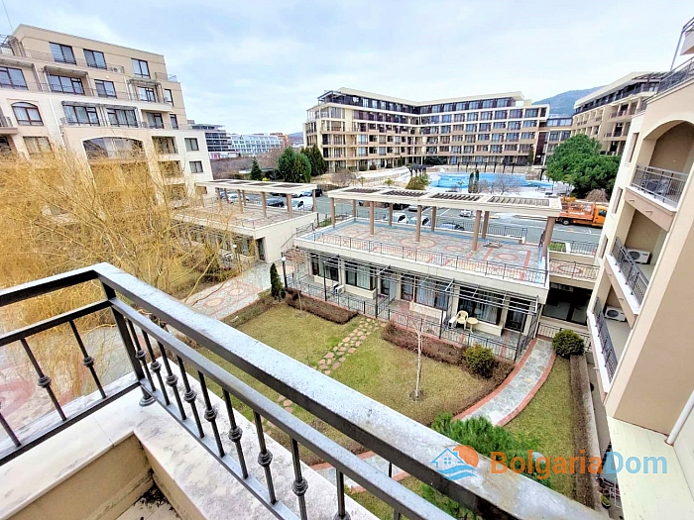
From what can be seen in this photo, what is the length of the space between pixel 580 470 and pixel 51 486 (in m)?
8.00

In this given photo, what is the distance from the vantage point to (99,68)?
803 inches

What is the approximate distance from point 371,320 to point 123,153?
11295mm

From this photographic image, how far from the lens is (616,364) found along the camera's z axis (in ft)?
19.6

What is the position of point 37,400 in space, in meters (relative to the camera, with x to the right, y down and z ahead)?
(-5.72, 2.60, 5.71)

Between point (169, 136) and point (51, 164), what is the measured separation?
14.9 m

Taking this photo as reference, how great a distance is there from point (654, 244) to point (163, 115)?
2734 cm

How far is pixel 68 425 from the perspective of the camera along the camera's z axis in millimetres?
1984

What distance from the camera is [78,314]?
1.85m

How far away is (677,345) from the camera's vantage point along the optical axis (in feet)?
15.2

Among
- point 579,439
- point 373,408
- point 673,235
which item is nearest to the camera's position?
point 373,408

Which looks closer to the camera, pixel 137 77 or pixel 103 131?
pixel 103 131

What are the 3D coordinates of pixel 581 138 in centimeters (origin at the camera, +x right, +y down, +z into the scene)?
(2236, -1161, 2889)

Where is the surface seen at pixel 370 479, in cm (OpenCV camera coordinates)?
(7, 65, 91)

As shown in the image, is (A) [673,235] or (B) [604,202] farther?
(B) [604,202]

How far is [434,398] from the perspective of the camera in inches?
311

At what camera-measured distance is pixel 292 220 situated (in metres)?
17.7

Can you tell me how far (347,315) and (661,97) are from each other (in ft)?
33.6

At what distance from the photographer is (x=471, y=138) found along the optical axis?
47582mm

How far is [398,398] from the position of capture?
7.86m

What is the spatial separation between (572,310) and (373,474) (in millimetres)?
13061

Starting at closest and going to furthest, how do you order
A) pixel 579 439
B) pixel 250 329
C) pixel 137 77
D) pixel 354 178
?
pixel 579 439 → pixel 250 329 → pixel 137 77 → pixel 354 178

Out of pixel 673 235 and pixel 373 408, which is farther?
pixel 673 235
